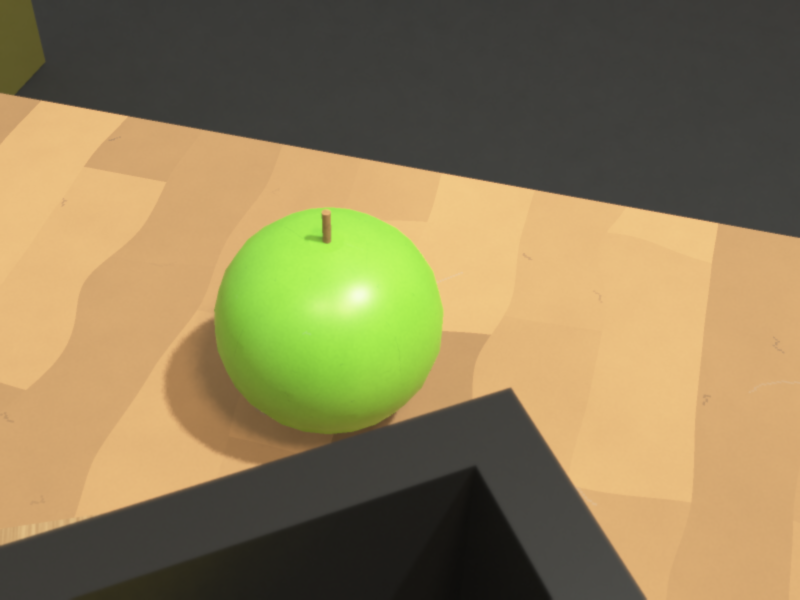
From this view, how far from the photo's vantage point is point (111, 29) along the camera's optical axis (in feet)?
5.476

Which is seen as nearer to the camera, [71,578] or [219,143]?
[71,578]

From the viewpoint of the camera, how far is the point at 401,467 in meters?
0.170

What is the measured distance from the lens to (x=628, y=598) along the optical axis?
0.507 feet

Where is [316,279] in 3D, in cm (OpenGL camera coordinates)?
(-2.2, 0.5, -28.9)

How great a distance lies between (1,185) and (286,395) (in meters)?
0.179

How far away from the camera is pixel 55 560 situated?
6.17 inches

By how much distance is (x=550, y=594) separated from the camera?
155 mm

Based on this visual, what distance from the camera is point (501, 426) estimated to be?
176mm

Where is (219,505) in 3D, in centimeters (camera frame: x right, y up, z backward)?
(-2.7, -3.1, -16.4)

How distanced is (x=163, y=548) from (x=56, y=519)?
0.524 ft

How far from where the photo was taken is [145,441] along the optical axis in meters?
0.324

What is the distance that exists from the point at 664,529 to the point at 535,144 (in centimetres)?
121.2

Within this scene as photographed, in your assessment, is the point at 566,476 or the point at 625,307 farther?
the point at 625,307

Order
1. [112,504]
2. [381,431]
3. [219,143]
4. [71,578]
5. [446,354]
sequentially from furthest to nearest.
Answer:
[219,143] → [446,354] → [112,504] → [381,431] → [71,578]

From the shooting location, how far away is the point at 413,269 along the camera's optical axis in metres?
0.303

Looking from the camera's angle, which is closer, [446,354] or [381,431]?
[381,431]

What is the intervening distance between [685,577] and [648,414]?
57 mm

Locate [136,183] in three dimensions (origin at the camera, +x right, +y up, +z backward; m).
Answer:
(-0.100, 0.044, -0.412)

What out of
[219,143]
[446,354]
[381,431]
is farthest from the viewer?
[219,143]

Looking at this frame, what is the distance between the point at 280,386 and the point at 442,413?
12.2 centimetres

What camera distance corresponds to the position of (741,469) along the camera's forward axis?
0.322 metres

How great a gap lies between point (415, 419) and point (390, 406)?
5.06 inches
